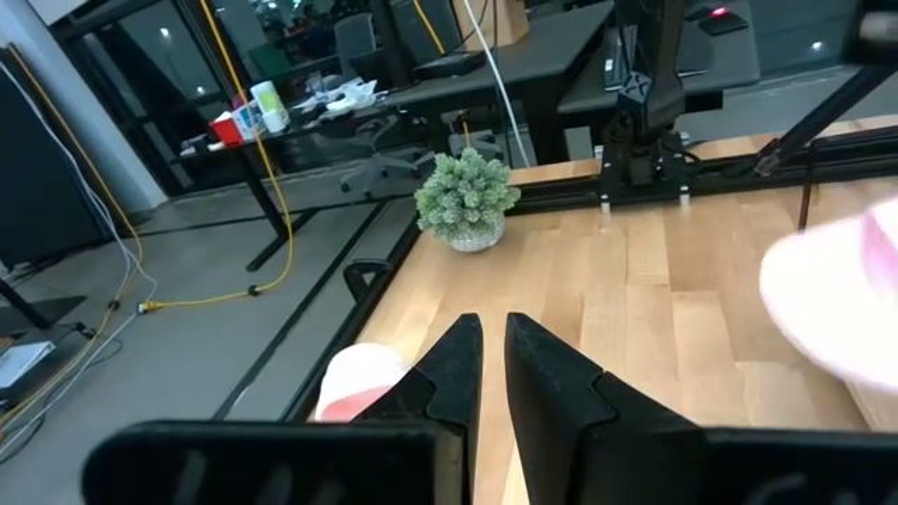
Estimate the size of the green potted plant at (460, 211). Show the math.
Physical size: about 12.8 cm
Endpoints: (444, 241), (488, 161)
Size in pixels = sqrt((488 - 444)^2 + (241 - 161)^2) = 91 px
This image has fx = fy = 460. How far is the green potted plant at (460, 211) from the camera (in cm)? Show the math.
Distance from the camera = focal length * physical size / size in pixels = 460 * 12.8 / 91 = 64.7 cm
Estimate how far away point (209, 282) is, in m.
3.046
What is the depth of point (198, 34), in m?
4.075
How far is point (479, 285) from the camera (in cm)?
62.4
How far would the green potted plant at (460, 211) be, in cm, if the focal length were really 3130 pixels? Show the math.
Distance from the camera = focal length * physical size / size in pixels = 3130 * 12.8 / 91 = 440.3 cm
